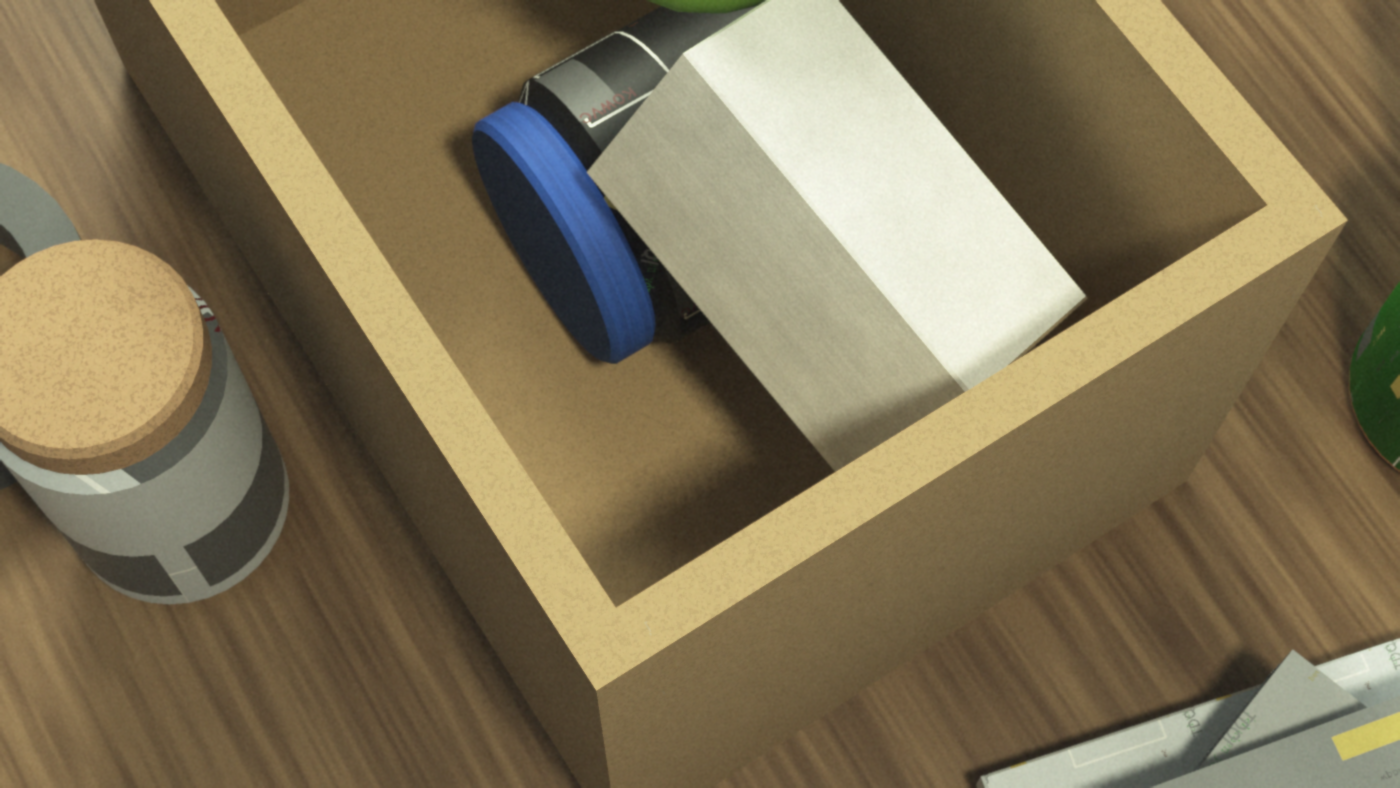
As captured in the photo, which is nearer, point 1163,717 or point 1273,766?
point 1273,766

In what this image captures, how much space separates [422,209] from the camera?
676mm

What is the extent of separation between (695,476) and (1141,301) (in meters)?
0.20

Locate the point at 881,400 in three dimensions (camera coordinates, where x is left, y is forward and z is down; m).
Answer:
(-0.045, 0.533, 0.002)

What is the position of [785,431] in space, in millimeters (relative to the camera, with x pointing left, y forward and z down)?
(-26, 648, 11)

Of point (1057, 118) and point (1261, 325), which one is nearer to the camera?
point (1261, 325)

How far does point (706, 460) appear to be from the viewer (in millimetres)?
644

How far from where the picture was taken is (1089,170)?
1.845ft

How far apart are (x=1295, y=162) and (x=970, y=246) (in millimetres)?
80

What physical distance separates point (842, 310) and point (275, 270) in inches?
6.67

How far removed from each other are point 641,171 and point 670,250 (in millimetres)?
23

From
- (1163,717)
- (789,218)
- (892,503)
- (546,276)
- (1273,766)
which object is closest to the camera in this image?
(892,503)

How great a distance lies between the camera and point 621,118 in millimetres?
590

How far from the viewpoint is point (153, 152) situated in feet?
2.25

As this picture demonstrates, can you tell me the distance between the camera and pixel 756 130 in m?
0.52

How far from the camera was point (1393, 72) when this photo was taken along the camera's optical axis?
2.298 feet

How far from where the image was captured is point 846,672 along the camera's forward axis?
0.58m
